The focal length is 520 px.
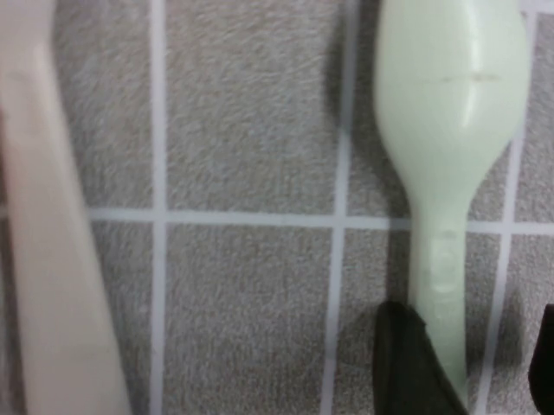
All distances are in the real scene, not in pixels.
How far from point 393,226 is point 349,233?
10 mm

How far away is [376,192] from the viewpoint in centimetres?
11.5

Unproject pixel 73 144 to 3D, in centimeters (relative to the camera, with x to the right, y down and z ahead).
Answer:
(-4.1, -1.4, 10.8)

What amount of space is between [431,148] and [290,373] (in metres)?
0.060

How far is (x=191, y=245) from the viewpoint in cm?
11.4

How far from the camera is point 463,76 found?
98 millimetres

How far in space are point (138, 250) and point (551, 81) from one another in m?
0.097

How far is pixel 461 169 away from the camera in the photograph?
0.341 feet

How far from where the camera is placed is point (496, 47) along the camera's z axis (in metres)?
0.098

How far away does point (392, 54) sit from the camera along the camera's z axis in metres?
0.101

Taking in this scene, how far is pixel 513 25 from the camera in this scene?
99 millimetres

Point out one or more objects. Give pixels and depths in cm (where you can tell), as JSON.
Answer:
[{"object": "pale pink spoon", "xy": [53, 260]}, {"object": "mint-green spoon", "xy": [450, 130], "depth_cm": 10.0}]

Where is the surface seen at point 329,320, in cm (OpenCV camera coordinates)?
(1.3, 2.4, 12.0)

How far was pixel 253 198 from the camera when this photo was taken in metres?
0.113
